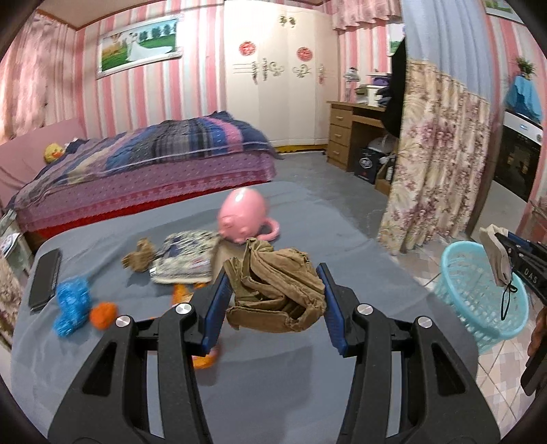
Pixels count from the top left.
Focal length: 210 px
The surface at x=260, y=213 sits 348mm from the camera.
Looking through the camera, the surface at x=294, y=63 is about 2162mm away.
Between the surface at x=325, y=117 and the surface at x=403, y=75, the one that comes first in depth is the surface at x=403, y=75.
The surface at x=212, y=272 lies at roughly 289mm from the camera.
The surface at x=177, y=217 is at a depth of 398mm.
